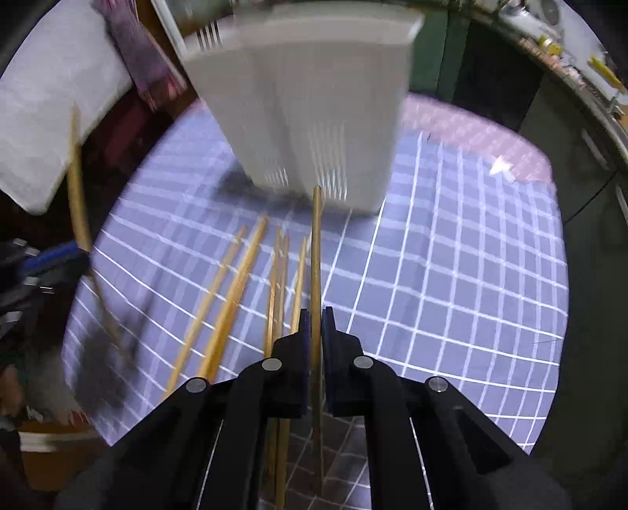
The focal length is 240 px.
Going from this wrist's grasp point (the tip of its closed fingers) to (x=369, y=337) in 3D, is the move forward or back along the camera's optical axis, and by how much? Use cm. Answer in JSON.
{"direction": "forward", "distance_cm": 3.4}

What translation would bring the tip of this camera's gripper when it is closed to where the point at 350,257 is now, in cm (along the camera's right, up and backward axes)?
(2.9, 3.8, -5.9)

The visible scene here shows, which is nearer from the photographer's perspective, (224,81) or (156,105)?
(224,81)

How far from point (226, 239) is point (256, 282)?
5.3cm

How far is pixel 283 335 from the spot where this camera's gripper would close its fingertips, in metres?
0.052

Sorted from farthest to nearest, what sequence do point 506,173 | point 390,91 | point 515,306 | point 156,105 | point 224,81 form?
point 156,105 > point 506,173 > point 515,306 > point 224,81 > point 390,91

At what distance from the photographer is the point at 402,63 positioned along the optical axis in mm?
73

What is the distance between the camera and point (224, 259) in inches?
7.99

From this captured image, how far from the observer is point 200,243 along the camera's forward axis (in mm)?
214

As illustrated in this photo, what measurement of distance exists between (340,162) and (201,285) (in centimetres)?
15.3

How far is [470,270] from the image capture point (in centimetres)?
16.9

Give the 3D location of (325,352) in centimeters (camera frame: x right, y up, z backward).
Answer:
(0.5, -3.5, -8.8)

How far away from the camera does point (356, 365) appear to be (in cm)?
7.7

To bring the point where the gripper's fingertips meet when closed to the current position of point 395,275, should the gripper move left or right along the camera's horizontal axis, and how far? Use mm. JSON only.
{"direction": "right", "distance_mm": 62}

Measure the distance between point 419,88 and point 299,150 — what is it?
1.710 meters

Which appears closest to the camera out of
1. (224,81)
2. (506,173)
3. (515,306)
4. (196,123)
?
(224,81)

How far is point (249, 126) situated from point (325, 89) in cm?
6.9

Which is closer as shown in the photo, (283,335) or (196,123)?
(283,335)

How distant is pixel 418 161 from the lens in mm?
215

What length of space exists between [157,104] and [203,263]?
4.026 feet

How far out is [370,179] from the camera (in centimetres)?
16.0

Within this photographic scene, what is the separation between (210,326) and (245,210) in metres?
0.109

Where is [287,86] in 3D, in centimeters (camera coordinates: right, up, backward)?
(-1.3, 9.5, -10.8)

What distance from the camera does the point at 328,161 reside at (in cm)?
15.9

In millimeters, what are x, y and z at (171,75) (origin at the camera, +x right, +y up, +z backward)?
(-651, 849, -731)

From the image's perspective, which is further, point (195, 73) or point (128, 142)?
point (128, 142)

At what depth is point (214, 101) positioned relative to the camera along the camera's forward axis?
0.131 meters
